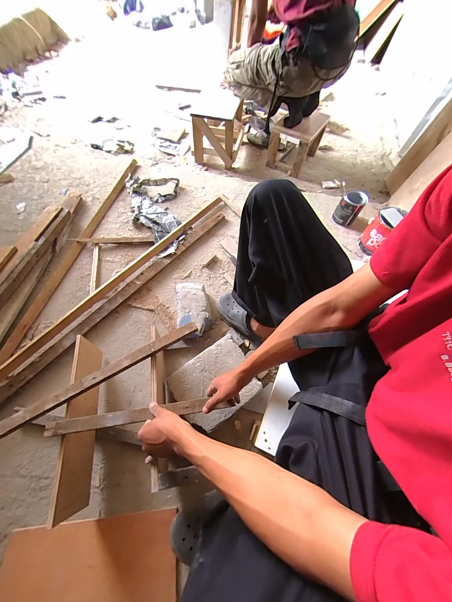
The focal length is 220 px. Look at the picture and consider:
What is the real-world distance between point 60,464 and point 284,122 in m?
1.678

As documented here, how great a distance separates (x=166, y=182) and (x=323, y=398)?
1.182 meters

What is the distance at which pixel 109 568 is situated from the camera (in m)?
0.506

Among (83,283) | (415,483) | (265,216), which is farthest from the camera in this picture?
(83,283)

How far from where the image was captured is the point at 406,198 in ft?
3.484

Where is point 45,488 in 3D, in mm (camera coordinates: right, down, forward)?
(-485, 506, 583)

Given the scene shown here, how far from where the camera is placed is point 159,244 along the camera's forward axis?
3.109 feet

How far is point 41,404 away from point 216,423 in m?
0.425

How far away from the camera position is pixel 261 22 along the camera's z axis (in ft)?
4.231

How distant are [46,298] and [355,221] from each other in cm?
144.9

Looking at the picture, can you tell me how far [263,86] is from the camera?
43.09 inches

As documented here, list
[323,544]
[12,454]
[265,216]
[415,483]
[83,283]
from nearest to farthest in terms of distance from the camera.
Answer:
[323,544]
[415,483]
[265,216]
[12,454]
[83,283]

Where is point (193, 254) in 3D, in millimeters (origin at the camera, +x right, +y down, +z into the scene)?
(-144, -209, 964)

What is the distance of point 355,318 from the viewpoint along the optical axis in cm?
34.4

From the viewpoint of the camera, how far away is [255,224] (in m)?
0.440

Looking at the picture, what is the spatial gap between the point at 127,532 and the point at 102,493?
113mm

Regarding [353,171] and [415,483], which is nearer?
[415,483]

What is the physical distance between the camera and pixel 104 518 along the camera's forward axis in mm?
549

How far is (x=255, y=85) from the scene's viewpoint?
1066 millimetres

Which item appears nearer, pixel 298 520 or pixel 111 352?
pixel 298 520

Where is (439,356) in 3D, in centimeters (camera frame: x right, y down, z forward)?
(22.1, 5.8, 22.4)

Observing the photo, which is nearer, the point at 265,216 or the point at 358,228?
the point at 265,216

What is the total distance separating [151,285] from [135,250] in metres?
0.192
